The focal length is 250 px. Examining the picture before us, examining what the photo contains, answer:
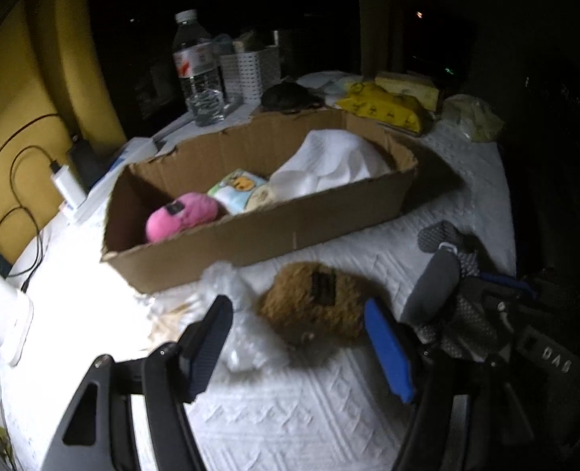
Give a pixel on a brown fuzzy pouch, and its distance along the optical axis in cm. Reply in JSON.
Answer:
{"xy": [319, 300], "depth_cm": 14.8}

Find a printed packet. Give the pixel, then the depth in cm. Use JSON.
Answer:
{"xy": [239, 185], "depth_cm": 23.0}

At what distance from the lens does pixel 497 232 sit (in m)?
0.211

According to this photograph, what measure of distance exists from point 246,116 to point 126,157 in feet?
0.734

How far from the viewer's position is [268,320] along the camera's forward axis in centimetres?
14.0

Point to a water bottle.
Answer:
(197,69)

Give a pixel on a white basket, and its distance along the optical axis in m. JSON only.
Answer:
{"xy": [251, 73], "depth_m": 0.394}

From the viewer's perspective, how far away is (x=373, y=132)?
0.226 m

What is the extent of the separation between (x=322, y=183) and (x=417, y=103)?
0.297 meters

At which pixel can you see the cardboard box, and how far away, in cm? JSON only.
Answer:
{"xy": [259, 237], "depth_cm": 17.5}

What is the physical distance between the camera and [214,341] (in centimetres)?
9.0

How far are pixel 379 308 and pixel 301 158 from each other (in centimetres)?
15.0

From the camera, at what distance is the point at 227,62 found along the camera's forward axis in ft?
1.288

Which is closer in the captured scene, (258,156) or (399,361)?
(399,361)

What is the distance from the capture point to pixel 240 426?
0.407 ft

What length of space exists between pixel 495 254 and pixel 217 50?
0.573 meters

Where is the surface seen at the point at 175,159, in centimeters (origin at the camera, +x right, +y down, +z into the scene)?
(-12.1, -8.0, 22.9)

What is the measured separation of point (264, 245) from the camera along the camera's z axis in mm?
187

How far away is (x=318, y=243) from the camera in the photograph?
21.8cm

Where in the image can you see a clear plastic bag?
(239,332)

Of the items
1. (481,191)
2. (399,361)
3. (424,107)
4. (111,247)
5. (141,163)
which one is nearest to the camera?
(399,361)

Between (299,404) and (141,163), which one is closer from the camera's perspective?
(299,404)

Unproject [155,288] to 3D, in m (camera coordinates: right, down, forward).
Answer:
(-0.116, 0.045, 0.185)
